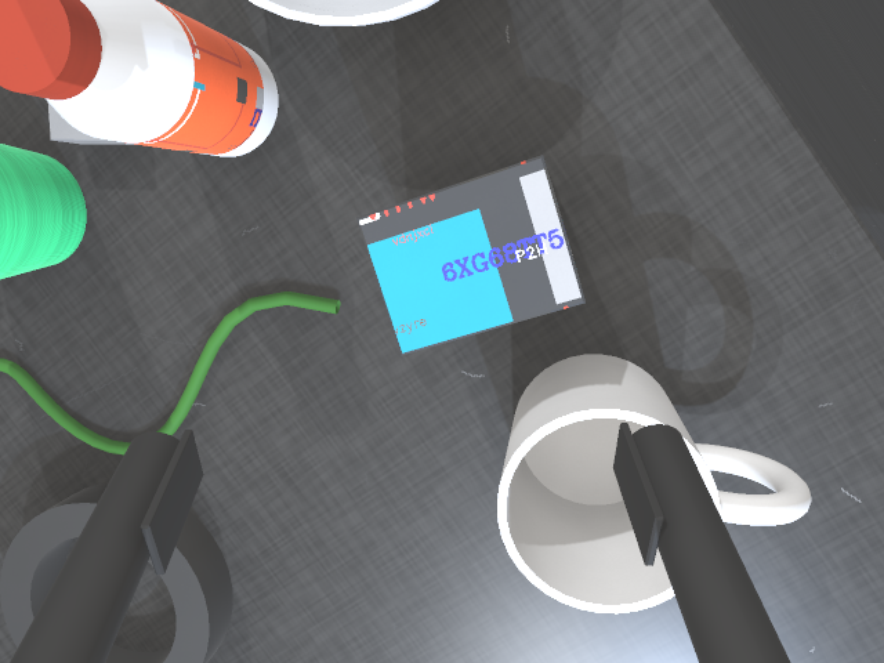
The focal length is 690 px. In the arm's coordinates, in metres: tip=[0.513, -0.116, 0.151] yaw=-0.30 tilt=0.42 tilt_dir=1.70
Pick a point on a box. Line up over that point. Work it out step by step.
Box: at (473, 257)
Spot straight below the gripper: (480, 333)
Gap right in the image ≈ 0.006 m
Gap up in the image ≈ 0.038 m
Image right, in the arm's axes = (cos(yaw), sin(yaw)) = (cos(-0.30), sin(-0.30)) = (0.955, -0.296)
Image up, in the arm's axes = (-sin(yaw), cos(yaw)) = (0.296, 0.955)
Move = gap right × image right + gap up × image up = 0.006 × (0.955, -0.296) + 0.038 × (0.296, 0.955) = (0.017, 0.035) m
New position = tip + move = (0.513, -0.116) + (0.017, 0.035) = (0.530, -0.081) m
Length of the move = √(0.017² + 0.035²) = 0.039 m
Lined up before the move (within 0.02 m)? 0.039 ≥ 0.02, so no
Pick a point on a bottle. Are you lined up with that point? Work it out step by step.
Bottle: at (138, 73)
Spot straight below the gripper: (480, 333)
Gap right in the image ≈ -0.093 m
Gap up in the image ≈ 0.094 m
Image right, in the arm's axes = (cos(yaw), sin(yaw)) = (cos(-0.30), sin(-0.30)) = (0.955, -0.296)
Image up, in the arm's axes = (-sin(yaw), cos(yaw)) = (0.296, 0.955)
Move = gap right × image right + gap up × image up = -0.093 × (0.955, -0.296) + 0.094 × (0.296, 0.955) = (-0.061, 0.117) m
New position = tip + move = (0.513, -0.116) + (-0.061, 0.117) = (0.452, 0.001) m
Length of the move = √((-0.061)² + 0.117²) = 0.132 m
Lined up (within 0.02 m)? 0.132 ≥ 0.02, so no
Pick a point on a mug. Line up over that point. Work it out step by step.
Mug: at (579, 489)
Spot straight below the gripper: (480, 333)
Gap right in the image ≈ 0.044 m
Gap up in the image ≈ -0.067 m
Image right, in the arm's axes = (cos(yaw), sin(yaw)) = (cos(-0.30), sin(-0.30)) = (0.955, -0.296)
Image up, in the arm's axes = (-sin(yaw), cos(yaw)) = (0.296, 0.955)
Move = gap right × image right + gap up × image up = 0.044 × (0.955, -0.296) + (-0.067) × (0.296, 0.955) = (0.022, -0.077) m
New position = tip + move = (0.513, -0.116) + (0.022, -0.077) = (0.535, -0.193) m
Length of the move = √(0.022² + (-0.077)²) = 0.080 m
Lined up before the move (within 0.02 m)? 0.080 ≥ 0.02, so no
